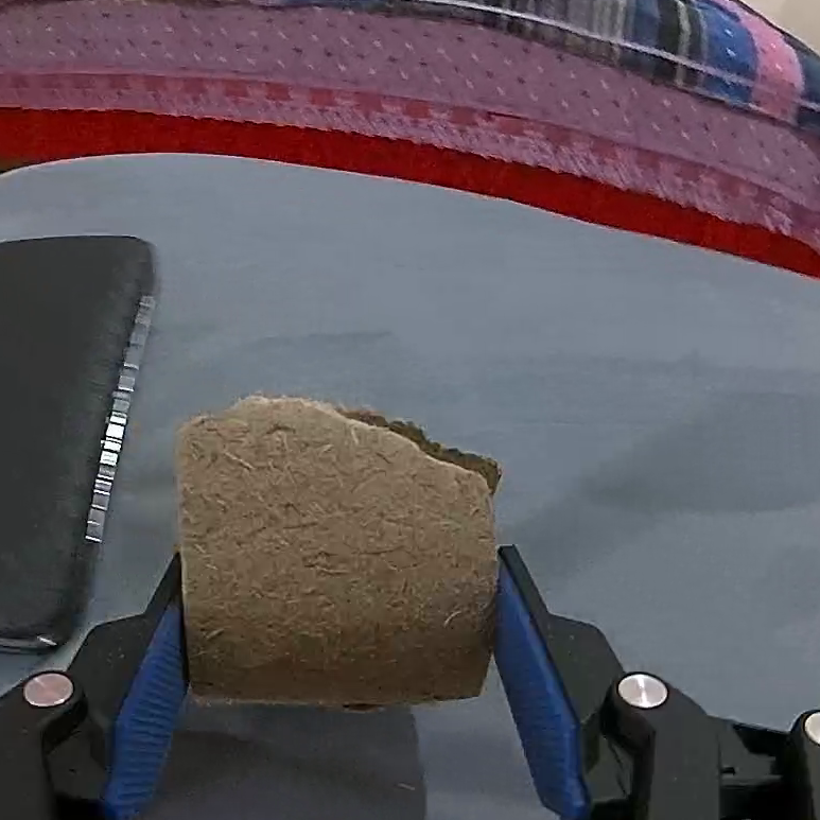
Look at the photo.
Measured across, the brown fibre scrap comes to 5.2 cm.
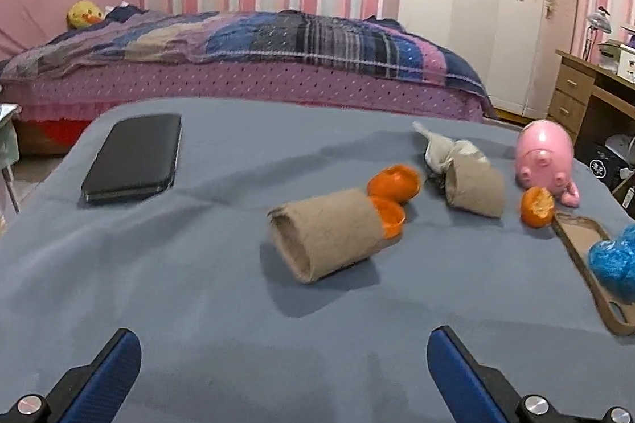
Measured across, the cardboard tube at x=321, y=234 comes to 4.5 cm.
